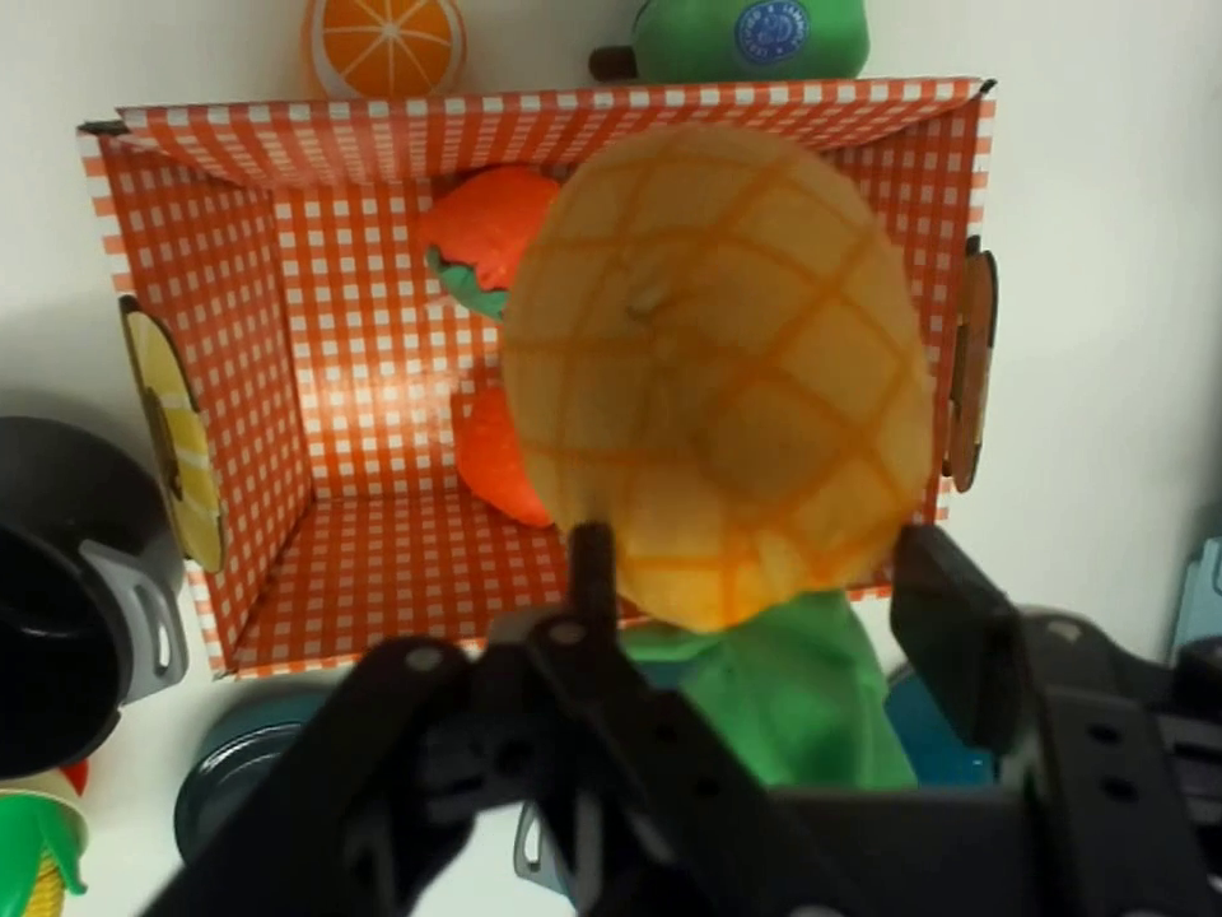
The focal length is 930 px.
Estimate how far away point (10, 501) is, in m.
0.298
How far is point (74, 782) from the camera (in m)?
0.415
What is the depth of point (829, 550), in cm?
15.8
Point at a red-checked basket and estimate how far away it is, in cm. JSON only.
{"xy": [261, 199], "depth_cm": 34.2}
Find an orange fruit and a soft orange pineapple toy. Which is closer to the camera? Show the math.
Orange fruit: pixel (386, 46), depth ≈ 30.6 cm
Soft orange pineapple toy: pixel (719, 383), depth ≈ 15.5 cm
Depths: 15.5 < 30.6
Closer to the camera: soft orange pineapple toy
